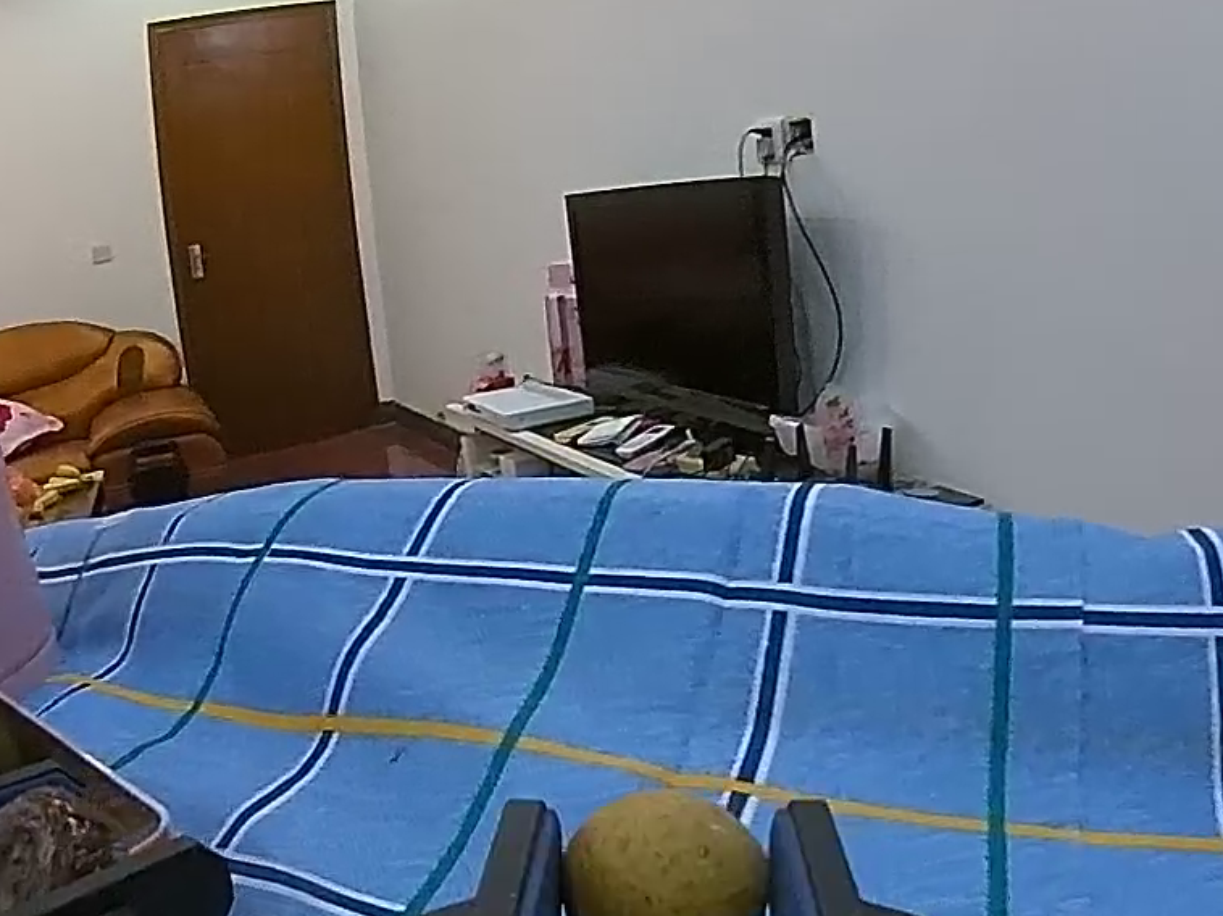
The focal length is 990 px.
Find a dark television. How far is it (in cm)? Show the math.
Pixel: (686, 283)
Edges: (674, 182), (692, 389)
Apparent size = √((692 − 674)² + (389 − 182)²) = 208 px
Real size ≈ 42.9 cm
Depth = focal length × real size / apparent size = 990 × 42.9 / 208 = 204.2 cm
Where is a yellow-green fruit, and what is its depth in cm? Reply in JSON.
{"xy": [667, 879], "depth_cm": 11.1}
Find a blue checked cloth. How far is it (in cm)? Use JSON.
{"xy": [1196, 792], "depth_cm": 26.8}
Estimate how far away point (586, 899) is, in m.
0.114
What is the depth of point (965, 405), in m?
1.576
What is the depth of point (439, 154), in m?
3.236
